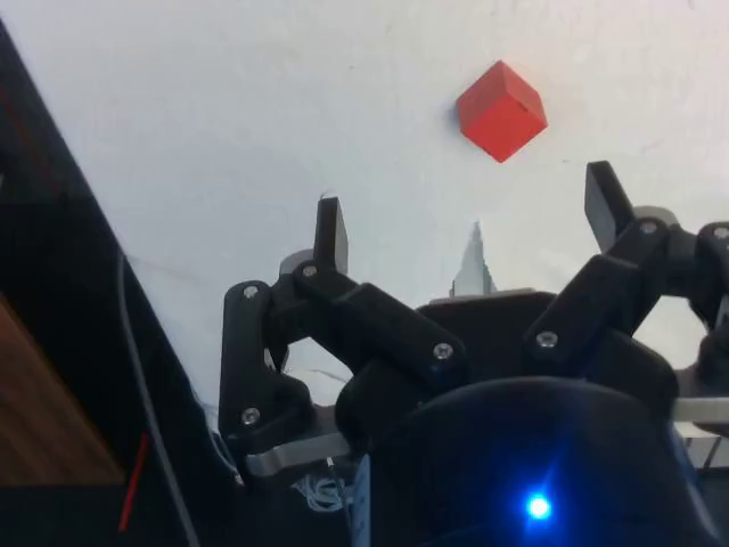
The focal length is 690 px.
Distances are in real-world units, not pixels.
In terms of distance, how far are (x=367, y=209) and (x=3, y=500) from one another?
90.4 centimetres

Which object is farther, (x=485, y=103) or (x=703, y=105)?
(x=703, y=105)

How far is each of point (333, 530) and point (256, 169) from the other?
0.734 m

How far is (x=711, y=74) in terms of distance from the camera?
57.4cm

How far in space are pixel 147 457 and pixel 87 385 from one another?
0.201 metres

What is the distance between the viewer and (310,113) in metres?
0.606

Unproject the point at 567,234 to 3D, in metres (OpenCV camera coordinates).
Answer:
(0.204, -0.052, 0.705)

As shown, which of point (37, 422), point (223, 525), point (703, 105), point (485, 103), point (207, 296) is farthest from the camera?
point (223, 525)

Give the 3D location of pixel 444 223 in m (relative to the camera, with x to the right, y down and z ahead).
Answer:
(0.079, -0.062, 0.697)

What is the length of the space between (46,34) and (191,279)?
29.0 cm

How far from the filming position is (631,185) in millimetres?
658

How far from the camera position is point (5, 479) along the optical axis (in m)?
1.184

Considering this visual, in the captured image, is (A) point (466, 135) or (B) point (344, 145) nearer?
(A) point (466, 135)

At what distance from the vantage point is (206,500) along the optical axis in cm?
121.2

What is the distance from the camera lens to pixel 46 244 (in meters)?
1.541

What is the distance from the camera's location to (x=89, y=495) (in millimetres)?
1193

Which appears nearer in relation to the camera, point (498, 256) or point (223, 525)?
point (498, 256)

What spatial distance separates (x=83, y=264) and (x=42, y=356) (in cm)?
59.7

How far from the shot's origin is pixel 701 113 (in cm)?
60.1

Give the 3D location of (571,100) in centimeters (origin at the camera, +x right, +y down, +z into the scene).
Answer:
(17.4, -15.7, 59.4)

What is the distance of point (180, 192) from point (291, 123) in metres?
0.138

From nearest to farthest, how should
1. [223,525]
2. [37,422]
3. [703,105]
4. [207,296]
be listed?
[703,105] → [207,296] → [37,422] → [223,525]

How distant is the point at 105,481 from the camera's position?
119.0cm
